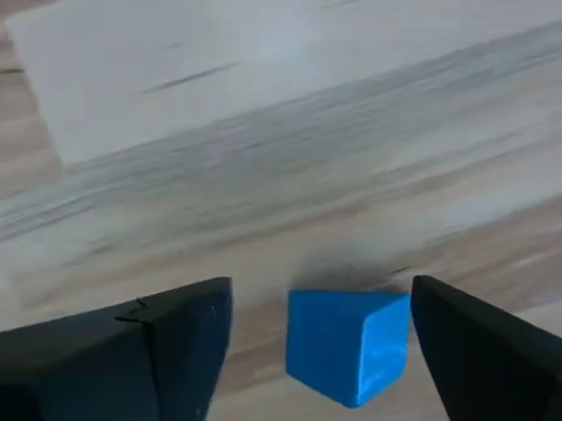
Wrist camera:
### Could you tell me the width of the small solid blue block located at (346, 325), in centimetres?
about 3.8 cm

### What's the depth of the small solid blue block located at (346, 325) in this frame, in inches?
about 4.6 in

